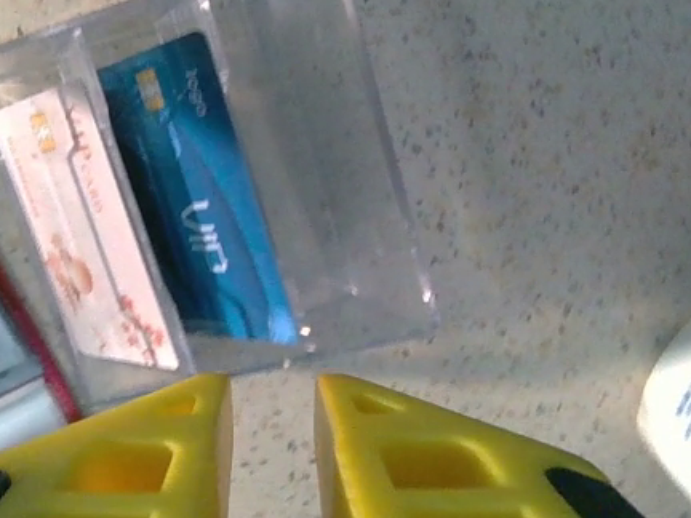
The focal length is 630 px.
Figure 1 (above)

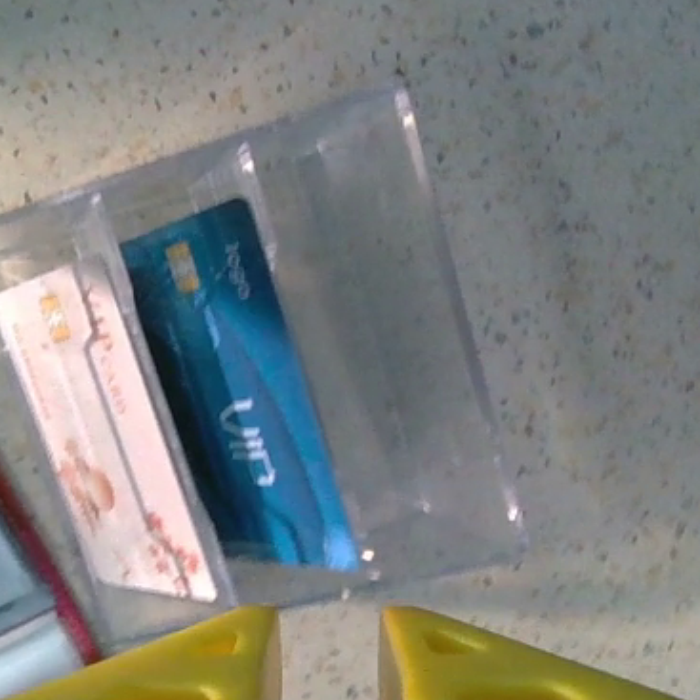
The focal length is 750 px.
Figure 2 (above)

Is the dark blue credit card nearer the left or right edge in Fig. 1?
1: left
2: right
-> 1
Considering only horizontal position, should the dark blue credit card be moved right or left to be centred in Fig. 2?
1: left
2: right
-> 2
